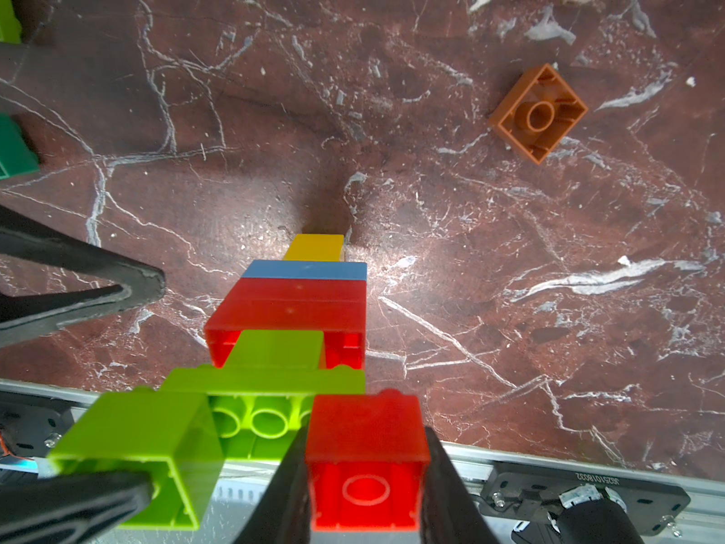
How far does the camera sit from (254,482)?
1.068ft

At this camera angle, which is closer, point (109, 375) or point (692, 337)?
point (692, 337)

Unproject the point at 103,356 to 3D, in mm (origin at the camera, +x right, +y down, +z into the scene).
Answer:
(-220, 67, 262)

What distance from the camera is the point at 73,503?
7.0 centimetres

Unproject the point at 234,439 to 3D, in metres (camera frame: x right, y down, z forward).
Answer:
(-0.043, 0.052, 0.104)

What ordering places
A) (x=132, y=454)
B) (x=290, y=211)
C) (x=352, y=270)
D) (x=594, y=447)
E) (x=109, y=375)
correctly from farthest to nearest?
(x=594, y=447)
(x=109, y=375)
(x=290, y=211)
(x=352, y=270)
(x=132, y=454)

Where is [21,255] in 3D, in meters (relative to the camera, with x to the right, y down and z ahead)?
(-0.123, -0.006, 0.111)

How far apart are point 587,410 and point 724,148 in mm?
209

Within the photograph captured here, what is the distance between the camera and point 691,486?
31.5cm

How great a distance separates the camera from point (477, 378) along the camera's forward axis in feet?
0.856

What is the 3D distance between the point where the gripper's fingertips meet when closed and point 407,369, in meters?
0.169

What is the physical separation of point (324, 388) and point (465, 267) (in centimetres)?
15.2

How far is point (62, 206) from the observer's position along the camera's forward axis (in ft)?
0.676

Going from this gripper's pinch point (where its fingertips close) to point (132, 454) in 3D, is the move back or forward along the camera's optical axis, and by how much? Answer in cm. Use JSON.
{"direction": "back", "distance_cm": 1.8}

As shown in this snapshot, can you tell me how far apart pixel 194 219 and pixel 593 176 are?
0.258 metres

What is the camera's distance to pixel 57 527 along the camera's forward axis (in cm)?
7.1

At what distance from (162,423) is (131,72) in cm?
18.3

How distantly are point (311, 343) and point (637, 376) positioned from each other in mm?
293

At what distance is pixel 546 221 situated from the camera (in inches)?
7.89

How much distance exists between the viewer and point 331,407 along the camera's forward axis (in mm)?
89

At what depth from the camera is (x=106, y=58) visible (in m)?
0.168

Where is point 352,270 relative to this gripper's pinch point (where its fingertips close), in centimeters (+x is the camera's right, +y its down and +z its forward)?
(-0.6, -5.0, 6.2)

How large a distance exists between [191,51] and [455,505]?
0.717ft

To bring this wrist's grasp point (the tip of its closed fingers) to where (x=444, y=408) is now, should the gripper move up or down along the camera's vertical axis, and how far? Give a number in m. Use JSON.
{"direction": "down", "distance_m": 0.066}

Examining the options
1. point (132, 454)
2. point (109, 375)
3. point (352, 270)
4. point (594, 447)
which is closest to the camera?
point (132, 454)

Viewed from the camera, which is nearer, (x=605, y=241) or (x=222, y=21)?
(x=222, y=21)
